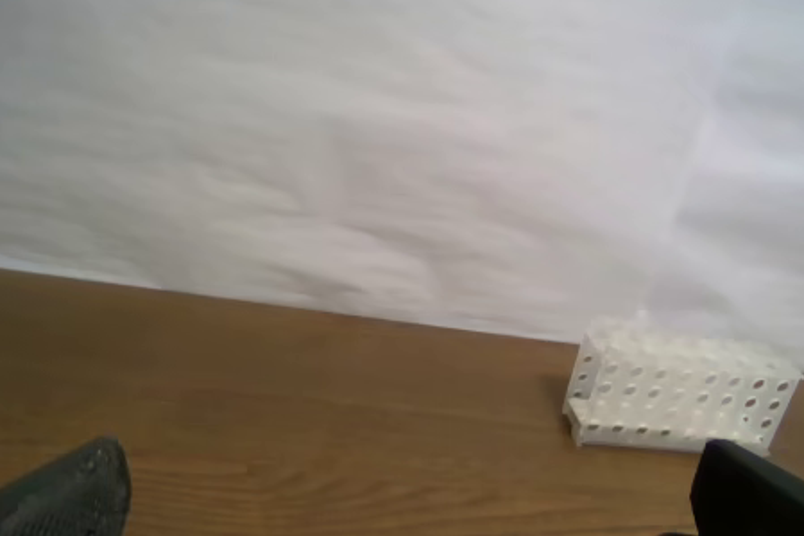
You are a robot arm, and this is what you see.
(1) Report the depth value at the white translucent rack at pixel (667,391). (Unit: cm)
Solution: 49.6
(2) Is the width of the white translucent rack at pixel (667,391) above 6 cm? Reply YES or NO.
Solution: YES
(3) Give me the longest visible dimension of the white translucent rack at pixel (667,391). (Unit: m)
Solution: 0.185
